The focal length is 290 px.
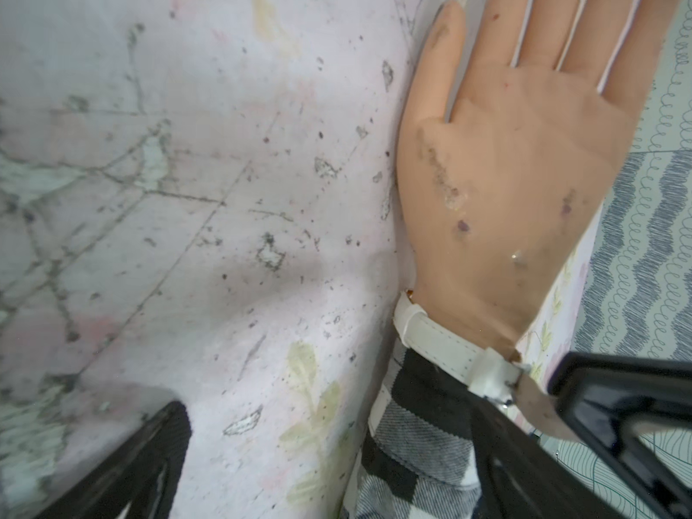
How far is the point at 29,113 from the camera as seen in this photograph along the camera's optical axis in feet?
0.190

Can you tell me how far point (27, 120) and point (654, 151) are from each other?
700mm

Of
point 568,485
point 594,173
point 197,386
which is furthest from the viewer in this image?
point 594,173

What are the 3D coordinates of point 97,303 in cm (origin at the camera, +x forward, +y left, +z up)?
(7.2, 6.5, -1.1)

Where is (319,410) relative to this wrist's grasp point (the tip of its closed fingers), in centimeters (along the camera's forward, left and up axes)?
(4.1, 0.7, -1.7)

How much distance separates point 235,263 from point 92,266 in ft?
0.122

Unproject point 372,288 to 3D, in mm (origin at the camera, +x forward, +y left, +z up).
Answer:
(144, -12, -13)

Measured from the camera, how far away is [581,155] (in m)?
0.121

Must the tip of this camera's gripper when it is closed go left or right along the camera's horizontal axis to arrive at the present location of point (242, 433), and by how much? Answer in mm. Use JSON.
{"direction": "left", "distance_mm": 34}

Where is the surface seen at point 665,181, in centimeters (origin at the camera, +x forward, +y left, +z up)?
(47.1, -48.6, 11.2)

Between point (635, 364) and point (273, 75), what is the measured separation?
0.418ft

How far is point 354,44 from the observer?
4.30 inches

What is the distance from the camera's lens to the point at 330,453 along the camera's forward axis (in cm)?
14.8

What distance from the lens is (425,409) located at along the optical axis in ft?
0.456

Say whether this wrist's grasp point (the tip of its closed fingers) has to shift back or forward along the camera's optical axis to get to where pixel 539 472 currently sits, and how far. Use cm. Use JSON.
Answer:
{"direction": "back", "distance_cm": 2.7}

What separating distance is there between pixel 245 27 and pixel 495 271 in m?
0.127

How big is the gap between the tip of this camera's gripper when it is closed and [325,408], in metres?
0.046

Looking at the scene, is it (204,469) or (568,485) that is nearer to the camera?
(568,485)

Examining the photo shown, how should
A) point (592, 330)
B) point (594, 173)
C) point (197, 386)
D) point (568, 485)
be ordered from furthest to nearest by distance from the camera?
1. point (592, 330)
2. point (594, 173)
3. point (197, 386)
4. point (568, 485)

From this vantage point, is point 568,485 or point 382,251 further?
point 382,251

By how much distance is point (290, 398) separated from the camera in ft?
0.403

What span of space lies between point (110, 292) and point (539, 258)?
15.4cm

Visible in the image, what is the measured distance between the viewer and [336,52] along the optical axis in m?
0.105

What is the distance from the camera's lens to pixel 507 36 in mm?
127

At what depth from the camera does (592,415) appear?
80 mm

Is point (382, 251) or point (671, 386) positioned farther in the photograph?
point (382, 251)

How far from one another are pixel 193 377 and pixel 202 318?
19 millimetres
